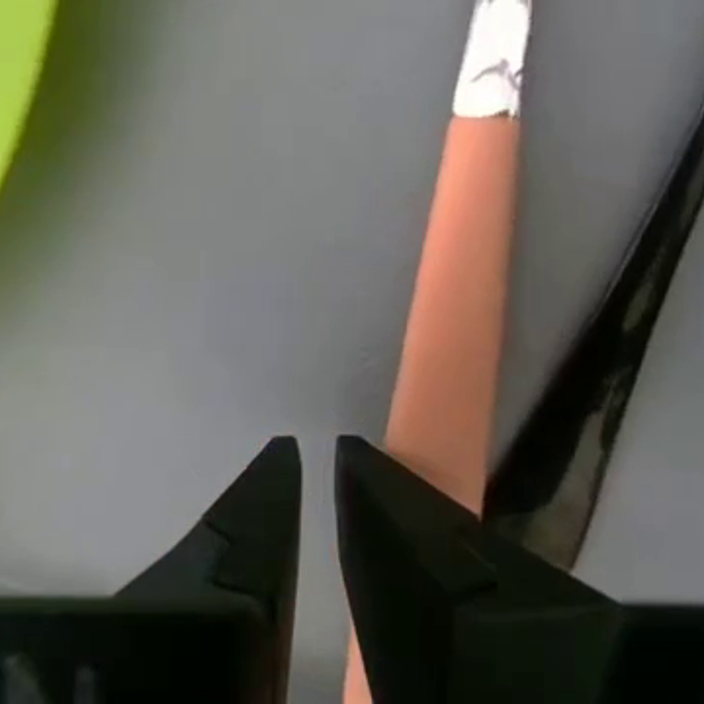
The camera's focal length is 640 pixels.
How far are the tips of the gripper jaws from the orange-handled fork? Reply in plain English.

The orange-handled fork lies roughly 37 millimetres from the fingertips.

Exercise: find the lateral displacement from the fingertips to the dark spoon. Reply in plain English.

With respect to the gripper tips, the lateral displacement of the dark spoon is 46 millimetres right.

